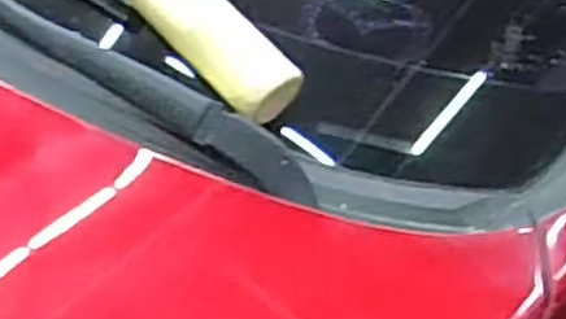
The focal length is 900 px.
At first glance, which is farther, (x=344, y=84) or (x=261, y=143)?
(x=344, y=84)

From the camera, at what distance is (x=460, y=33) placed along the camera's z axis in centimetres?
73.4

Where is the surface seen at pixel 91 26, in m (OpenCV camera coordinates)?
(-0.158, -0.110, 0.729)

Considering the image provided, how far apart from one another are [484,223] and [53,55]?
0.365m

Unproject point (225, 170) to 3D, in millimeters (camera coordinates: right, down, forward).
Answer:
(-43, 8, 669)

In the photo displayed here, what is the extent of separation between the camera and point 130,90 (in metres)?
0.699

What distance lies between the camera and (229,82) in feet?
2.216

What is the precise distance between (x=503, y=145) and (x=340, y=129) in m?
0.127

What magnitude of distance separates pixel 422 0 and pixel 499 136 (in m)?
0.130

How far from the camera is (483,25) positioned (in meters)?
0.732

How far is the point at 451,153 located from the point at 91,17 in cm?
31.1

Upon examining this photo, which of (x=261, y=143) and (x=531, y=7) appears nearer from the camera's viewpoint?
(x=261, y=143)

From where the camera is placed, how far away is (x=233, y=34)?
0.688 metres

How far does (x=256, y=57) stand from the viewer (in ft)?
2.232

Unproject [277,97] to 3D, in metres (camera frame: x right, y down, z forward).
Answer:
(-0.005, -0.047, 0.680)

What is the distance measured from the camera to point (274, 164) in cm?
65.9

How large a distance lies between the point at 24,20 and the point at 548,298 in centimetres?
46.1

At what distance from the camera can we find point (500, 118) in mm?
712

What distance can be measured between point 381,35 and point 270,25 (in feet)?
0.302

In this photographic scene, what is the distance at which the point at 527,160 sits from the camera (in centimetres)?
70.1
